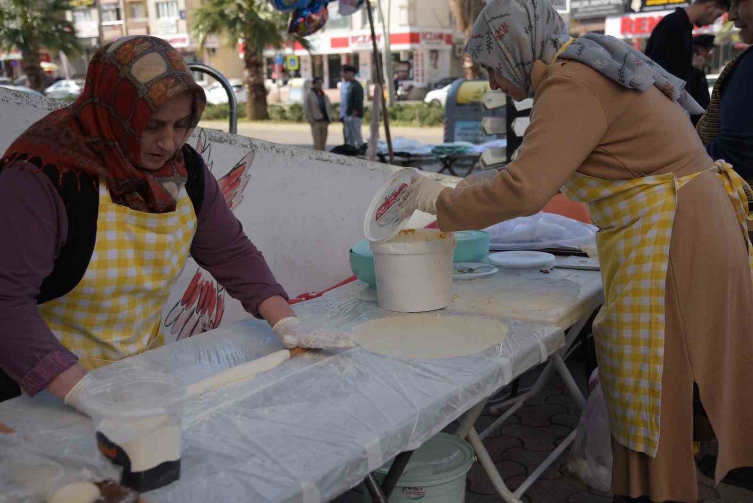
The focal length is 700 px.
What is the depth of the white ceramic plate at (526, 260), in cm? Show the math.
Opposite edges: (487, 259), (556, 260)
Physical size ~ 22.7 cm
Apparent size = sqrt((556 - 487)**2 + (260 - 259)**2) = 69 px
Depth = focal length * physical size / apparent size = 700 * 22.7 / 69 = 230.3 cm
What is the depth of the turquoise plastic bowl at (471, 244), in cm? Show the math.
Opposite edges: (454, 246), (490, 246)
Physical size ~ 12.0 cm
Apparent size = 490 - 454 = 36 px
Depth = focal length * physical size / apparent size = 700 * 12.0 / 36 = 233.3 cm
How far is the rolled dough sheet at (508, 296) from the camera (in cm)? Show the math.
Opposite edges: (452, 293), (579, 293)
Physical size ~ 36.1 cm
Apparent size = 579 - 452 = 127 px
Depth = focal length * physical size / apparent size = 700 * 36.1 / 127 = 199.0 cm
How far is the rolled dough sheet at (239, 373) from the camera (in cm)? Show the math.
Opposite edges: (187, 392), (291, 354)
Physical size ~ 22.5 cm
Apparent size = sqrt((291 - 187)**2 + (392 - 354)**2) = 111 px
Depth = focal length * physical size / apparent size = 700 * 22.5 / 111 = 141.9 cm
